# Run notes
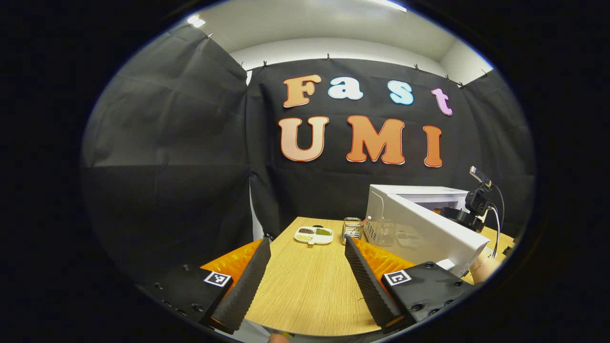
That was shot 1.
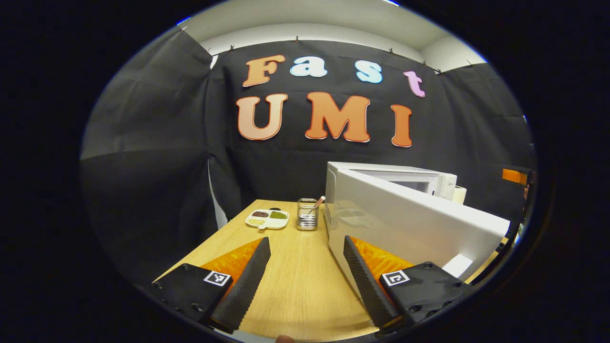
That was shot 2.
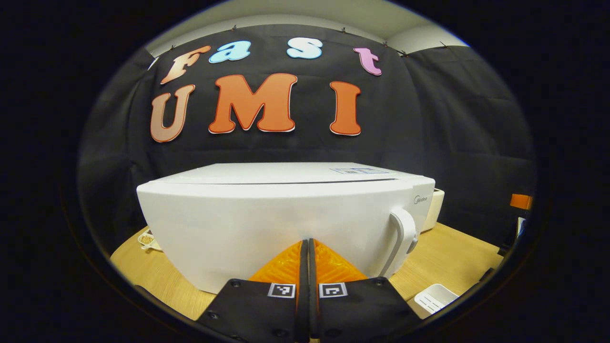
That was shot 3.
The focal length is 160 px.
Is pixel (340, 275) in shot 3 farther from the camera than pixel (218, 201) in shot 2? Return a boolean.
false

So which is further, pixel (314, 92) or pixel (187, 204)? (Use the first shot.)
pixel (314, 92)

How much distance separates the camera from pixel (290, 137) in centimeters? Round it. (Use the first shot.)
approx. 96 cm

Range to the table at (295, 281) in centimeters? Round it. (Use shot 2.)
approx. 28 cm

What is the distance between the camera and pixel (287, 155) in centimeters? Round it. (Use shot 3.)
approx. 61 cm

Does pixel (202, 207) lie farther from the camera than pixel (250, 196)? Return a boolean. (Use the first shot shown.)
false

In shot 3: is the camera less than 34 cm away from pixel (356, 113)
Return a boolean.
false

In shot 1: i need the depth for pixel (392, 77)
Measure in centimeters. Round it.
approx. 80 cm

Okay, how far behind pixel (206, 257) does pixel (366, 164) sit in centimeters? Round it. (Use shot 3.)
approx. 57 cm

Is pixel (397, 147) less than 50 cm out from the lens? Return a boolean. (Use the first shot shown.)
false

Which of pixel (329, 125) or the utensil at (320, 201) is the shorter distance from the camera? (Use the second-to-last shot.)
the utensil at (320, 201)

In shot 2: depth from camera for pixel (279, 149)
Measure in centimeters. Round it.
approx. 85 cm

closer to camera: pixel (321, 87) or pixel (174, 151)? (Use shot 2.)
pixel (174, 151)

